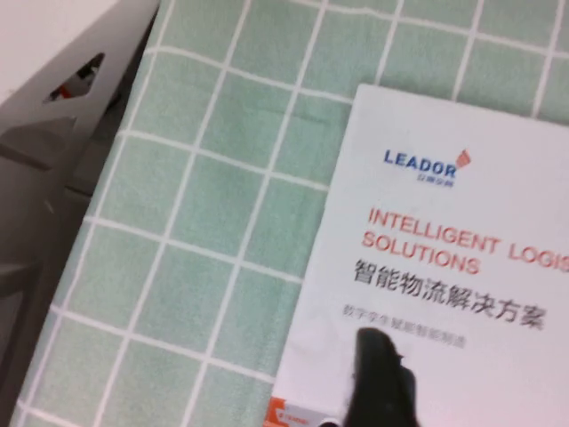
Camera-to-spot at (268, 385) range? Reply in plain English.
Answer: Estimated at 298 millimeters.
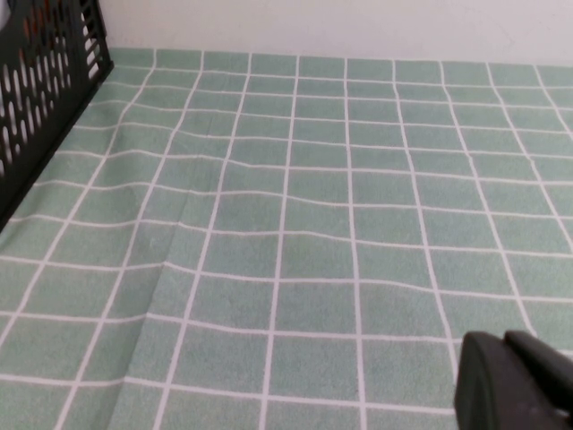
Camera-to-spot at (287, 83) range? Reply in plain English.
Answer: Estimated at 534 millimeters.
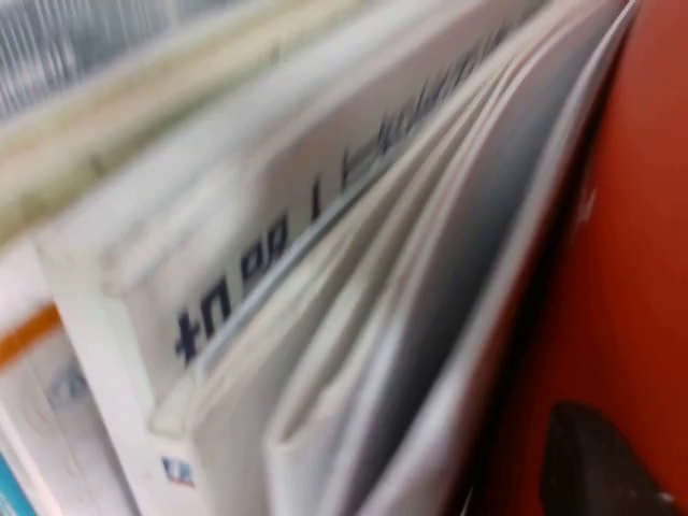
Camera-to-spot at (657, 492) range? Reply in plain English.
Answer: Estimated at 83 millimeters.
